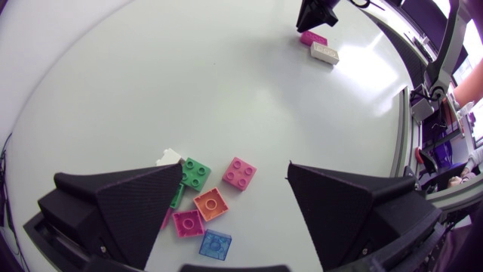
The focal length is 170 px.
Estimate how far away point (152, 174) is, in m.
0.076
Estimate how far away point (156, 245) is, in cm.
16.7
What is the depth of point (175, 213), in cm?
17.1
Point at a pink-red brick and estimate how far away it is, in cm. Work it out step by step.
Position in the image: (239, 173)
Edges: (232, 185), (245, 162)
Size in the image = √((245 - 232)² + (185 - 162)²) = 26 px
Actual size ≈ 3.2 cm
Depth = focal length · actual size / size in the image = 170 · 3.2 / 26 = 20.9 cm
